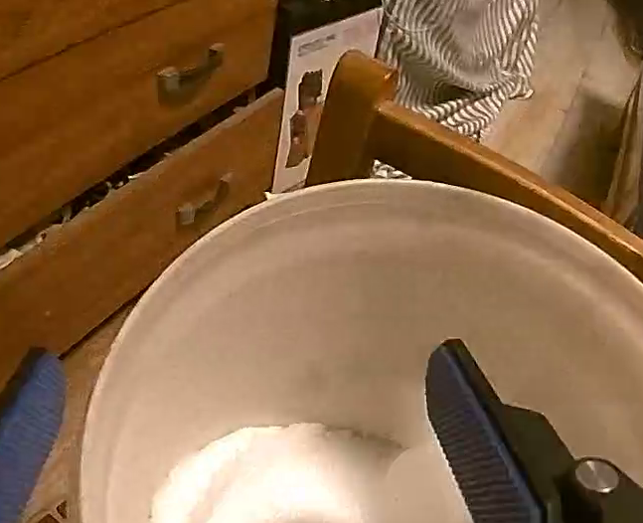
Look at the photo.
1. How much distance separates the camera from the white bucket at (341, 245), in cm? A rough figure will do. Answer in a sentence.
Along the camera's viewing axis, the white bucket at (341, 245) is 26 centimetres out.
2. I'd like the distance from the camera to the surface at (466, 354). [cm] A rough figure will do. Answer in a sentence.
Relative to the camera, the surface at (466, 354) sits at a depth of 11 centimetres.
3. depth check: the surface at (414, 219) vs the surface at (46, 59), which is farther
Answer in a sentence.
Given the surface at (414, 219) and the surface at (46, 59), the farther one from the lens is the surface at (46, 59).
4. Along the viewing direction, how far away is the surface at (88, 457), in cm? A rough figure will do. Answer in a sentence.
Along the camera's viewing axis, the surface at (88, 457) is 14 centimetres out.
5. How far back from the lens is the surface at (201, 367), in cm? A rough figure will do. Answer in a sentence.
In camera coordinates, the surface at (201, 367) has a depth of 25 centimetres.
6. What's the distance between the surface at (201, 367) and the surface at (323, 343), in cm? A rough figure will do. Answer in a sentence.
distance from the surface at (201, 367) to the surface at (323, 343) is roughly 7 centimetres
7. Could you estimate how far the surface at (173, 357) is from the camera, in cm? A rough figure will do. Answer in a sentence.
The surface at (173, 357) is at a depth of 22 centimetres.
